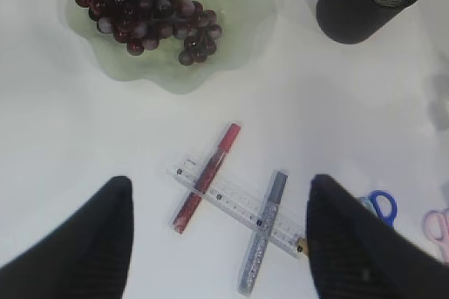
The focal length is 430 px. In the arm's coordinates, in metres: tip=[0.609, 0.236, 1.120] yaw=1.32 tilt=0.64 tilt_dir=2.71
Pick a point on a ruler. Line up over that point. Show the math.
Ruler: at (234, 202)
Going straight down, the gripper lands at: (170, 205)
Error right in the image ≈ 0.069 m
Error up in the image ≈ 0.003 m
Image right, in the arm's axes = (cos(yaw), sin(yaw)) = (cos(1.32), sin(1.32)) = (0.248, 0.969)
Image up, in the arm's axes = (-sin(yaw), cos(yaw)) = (-0.969, 0.248)
Move = error right × image right + error up × image up = 0.069 × (0.248, 0.969) + 0.003 × (-0.969, 0.248) = (0.014, 0.068) m
Goal = tip + move = (0.609, 0.236) + (0.014, 0.068) = (0.623, 0.304) m
Length of the move = √(0.014² + 0.068²) = 0.069 m
Already lined up (within 0.02 m)? 0.069 ≥ 0.02, so no
